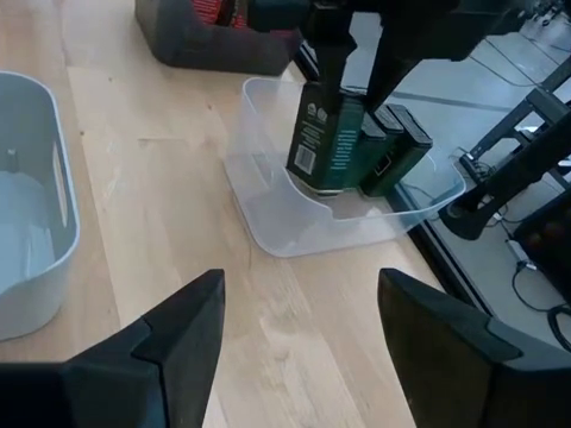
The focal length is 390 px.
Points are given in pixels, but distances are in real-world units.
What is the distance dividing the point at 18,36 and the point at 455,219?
2.034 m

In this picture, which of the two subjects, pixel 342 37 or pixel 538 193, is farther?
pixel 538 193

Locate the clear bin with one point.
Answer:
(273,232)

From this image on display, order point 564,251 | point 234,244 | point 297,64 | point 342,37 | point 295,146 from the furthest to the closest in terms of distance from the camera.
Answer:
point 564,251 → point 297,64 → point 295,146 → point 234,244 → point 342,37

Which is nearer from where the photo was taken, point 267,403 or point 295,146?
point 267,403

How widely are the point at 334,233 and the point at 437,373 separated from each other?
0.245 meters

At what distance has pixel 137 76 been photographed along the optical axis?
388mm

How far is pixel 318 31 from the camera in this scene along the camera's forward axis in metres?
0.236

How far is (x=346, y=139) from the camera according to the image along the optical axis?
31.4cm

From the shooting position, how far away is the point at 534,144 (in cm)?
185.6

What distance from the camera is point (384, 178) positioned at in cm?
39.8

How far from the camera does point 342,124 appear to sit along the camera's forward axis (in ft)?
0.993

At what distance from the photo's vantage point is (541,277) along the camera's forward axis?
6.830 ft

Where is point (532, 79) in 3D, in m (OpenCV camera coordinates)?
(2.479, -1.359, 3.992)

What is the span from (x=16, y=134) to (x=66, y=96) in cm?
10.5

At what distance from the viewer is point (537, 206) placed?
7.958 ft

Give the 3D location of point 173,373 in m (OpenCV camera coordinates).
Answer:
(-0.019, 0.027, 0.063)

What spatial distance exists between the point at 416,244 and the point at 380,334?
12.6cm
